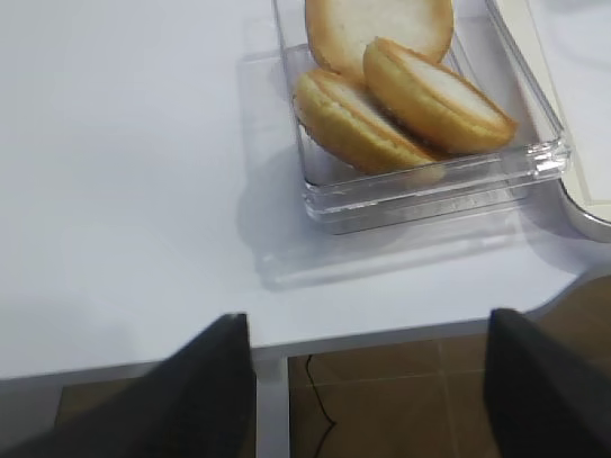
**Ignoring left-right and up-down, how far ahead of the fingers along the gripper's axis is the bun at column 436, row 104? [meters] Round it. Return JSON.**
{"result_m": 0.18}

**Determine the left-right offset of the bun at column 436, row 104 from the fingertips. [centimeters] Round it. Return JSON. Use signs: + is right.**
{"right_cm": 4}

